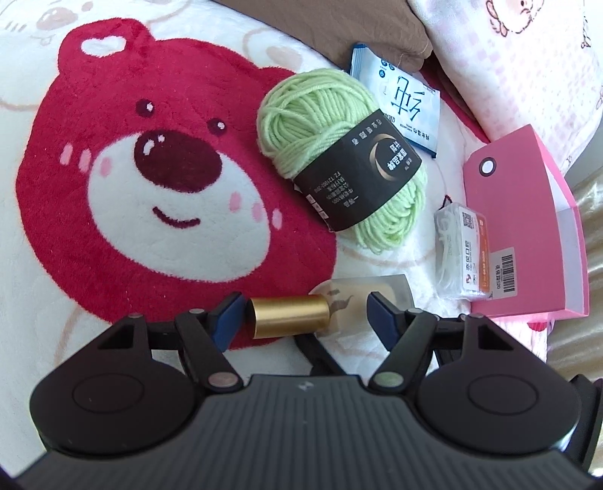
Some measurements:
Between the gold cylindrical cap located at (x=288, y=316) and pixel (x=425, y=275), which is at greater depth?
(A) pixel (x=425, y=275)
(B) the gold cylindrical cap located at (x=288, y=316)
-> (A) pixel (x=425, y=275)
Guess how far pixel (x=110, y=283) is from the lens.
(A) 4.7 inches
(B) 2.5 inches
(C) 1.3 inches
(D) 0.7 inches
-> (A) 4.7 inches
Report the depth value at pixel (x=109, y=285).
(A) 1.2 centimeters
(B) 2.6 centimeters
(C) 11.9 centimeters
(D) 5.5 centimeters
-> (C) 11.9 centimeters
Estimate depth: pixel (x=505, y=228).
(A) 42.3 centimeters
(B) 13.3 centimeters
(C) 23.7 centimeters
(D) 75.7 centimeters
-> (C) 23.7 centimeters
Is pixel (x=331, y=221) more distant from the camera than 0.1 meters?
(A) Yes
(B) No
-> (A) Yes
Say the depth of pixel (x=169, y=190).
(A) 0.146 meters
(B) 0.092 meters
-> (A) 0.146 meters
